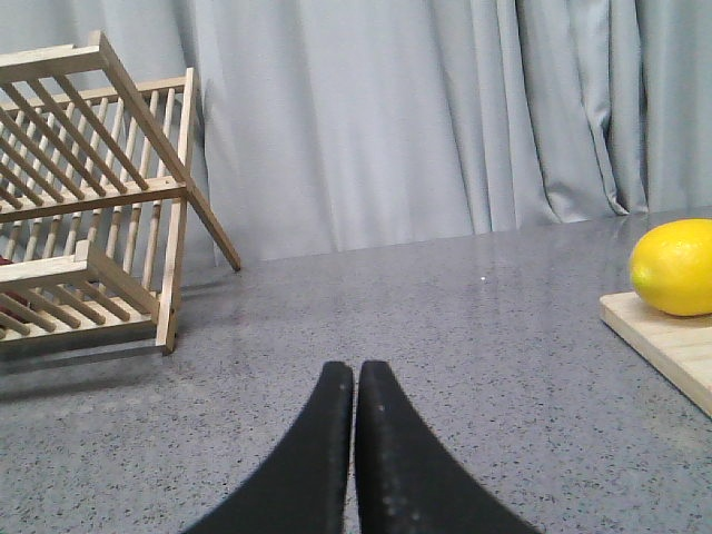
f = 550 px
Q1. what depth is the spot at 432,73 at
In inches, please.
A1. Around 28.7 in.

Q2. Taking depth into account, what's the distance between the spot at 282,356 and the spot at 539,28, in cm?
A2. Around 52.2 cm.

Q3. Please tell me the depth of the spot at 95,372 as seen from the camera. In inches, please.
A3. Around 19.3 in.

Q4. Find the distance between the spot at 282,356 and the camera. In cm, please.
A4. Around 46.3 cm.

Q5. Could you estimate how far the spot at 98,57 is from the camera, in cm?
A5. Around 42.8 cm.

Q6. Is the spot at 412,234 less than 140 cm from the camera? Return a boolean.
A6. True

